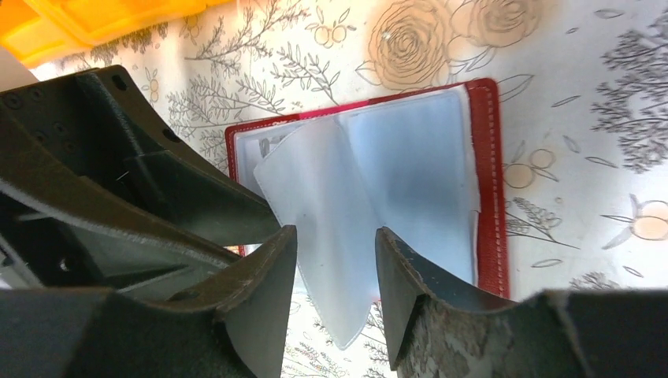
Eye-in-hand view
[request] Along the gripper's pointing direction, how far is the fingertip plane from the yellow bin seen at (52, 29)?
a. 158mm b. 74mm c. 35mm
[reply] a
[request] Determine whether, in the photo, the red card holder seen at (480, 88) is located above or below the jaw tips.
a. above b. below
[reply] a
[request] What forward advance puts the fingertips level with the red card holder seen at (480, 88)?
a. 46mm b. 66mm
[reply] a
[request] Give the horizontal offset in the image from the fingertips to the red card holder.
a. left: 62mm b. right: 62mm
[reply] b
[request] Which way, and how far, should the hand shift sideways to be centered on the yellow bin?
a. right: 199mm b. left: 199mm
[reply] b
